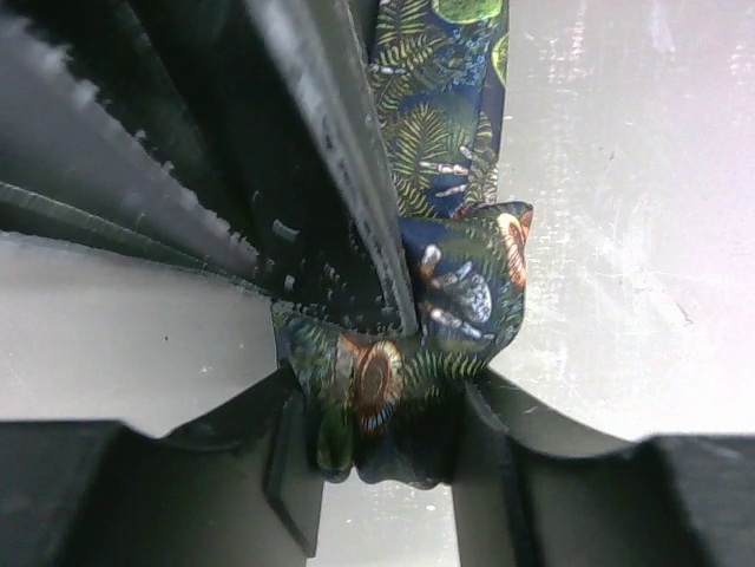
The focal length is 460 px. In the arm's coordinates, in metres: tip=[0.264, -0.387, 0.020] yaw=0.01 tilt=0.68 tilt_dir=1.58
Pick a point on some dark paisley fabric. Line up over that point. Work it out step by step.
Dark paisley fabric: pixel (383, 396)
Going straight down, the gripper lands at: (386, 343)
Error right in the image ≈ 0.000 m
Error up in the image ≈ 0.003 m
Image right, in the arm's axes = (cos(yaw), sin(yaw)) = (cos(0.01), sin(0.01)) = (1.000, 0.010)
Image up, in the arm's axes = (-sin(yaw), cos(yaw)) = (-0.010, 1.000)
Move = error right * image right + error up * image up = 0.000 * (1.000, 0.010) + 0.003 * (-0.010, 1.000) = (0.000, 0.003) m
Target = tip + move = (0.264, -0.387) + (0.000, 0.003) = (0.264, -0.384) m
Length of the move = sqrt(0.000^2 + 0.003^2) = 0.003 m
Lined up before the move (within 0.02 m)? 0.003 < 0.02, so yes
